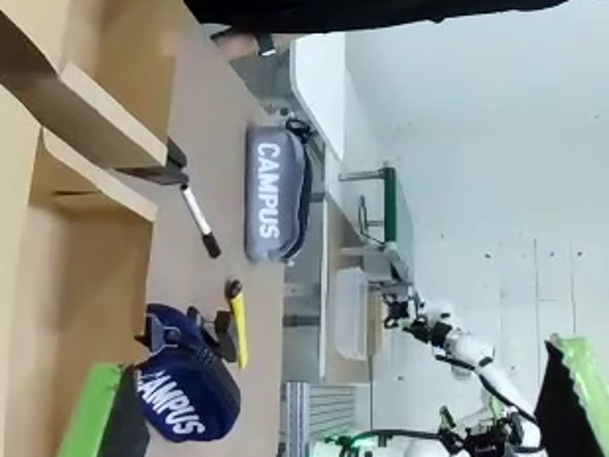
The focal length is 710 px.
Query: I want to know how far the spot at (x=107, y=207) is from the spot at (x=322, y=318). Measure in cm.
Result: ~171.0 cm.
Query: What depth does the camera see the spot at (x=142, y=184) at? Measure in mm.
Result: ~751 mm.
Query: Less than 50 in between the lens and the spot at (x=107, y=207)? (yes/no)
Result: Yes.
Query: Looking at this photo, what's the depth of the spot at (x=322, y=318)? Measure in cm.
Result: ~223.2 cm.
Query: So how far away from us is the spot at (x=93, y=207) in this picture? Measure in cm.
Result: ~57.1 cm.
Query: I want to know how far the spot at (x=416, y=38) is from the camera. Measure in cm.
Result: ~311.3 cm.
